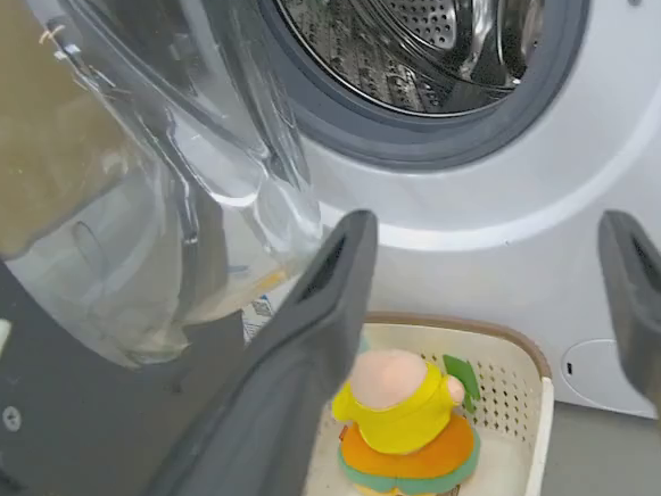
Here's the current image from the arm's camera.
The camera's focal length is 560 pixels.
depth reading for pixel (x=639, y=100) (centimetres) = 36
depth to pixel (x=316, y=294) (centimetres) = 10
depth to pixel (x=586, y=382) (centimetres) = 54
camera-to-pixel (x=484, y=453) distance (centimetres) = 59
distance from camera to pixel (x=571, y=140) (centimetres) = 41
